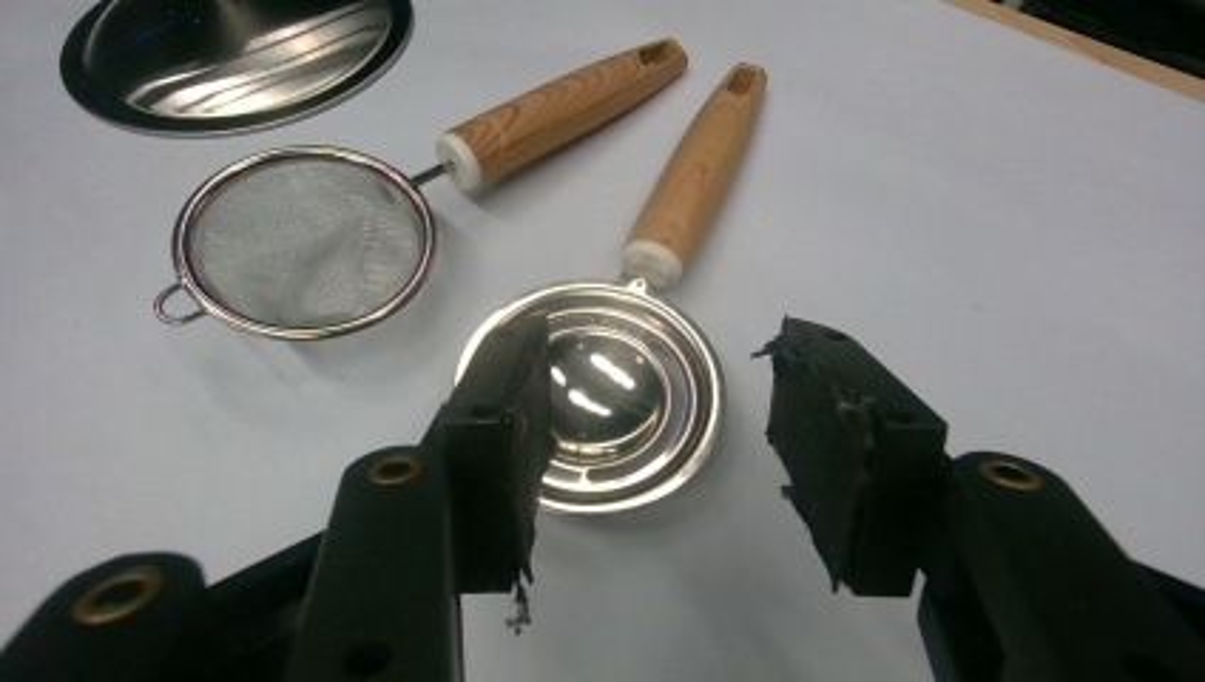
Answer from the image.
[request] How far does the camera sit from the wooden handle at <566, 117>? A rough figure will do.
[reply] 22 cm.
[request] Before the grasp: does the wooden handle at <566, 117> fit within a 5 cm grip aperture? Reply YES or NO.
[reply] YES.
